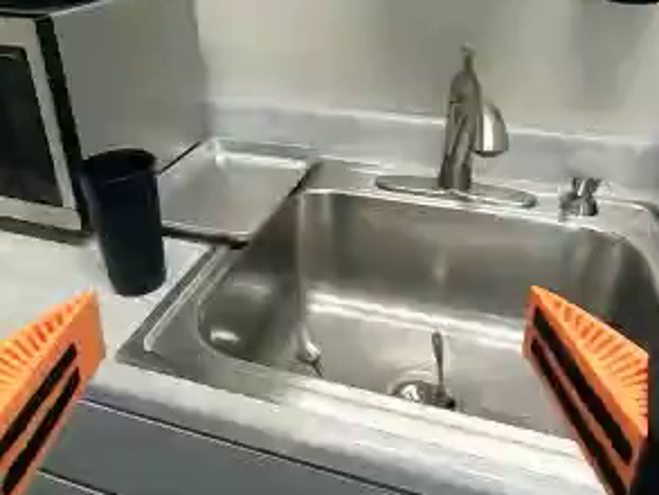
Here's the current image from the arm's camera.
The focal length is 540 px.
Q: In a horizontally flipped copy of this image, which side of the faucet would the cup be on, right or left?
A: right
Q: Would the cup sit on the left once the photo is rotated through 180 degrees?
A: no
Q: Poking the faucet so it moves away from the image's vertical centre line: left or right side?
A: left
